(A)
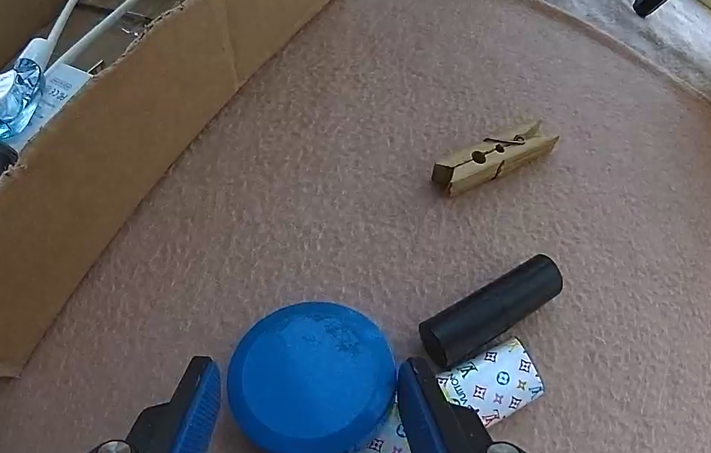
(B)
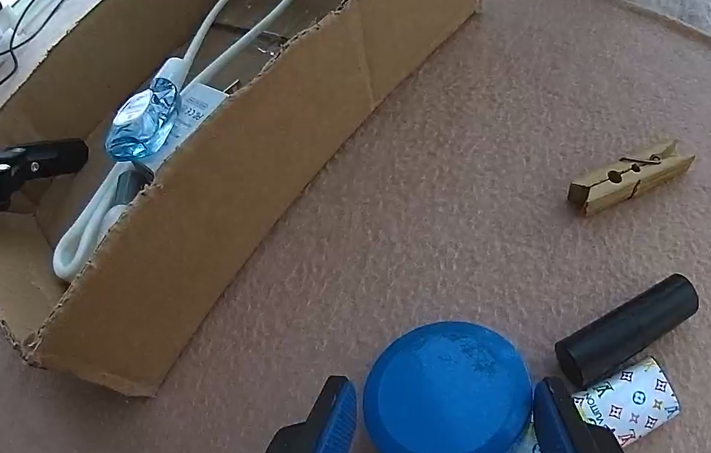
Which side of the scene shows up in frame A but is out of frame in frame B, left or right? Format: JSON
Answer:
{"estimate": "right"}
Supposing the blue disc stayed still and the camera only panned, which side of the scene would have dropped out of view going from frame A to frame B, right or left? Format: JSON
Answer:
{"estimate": "right"}
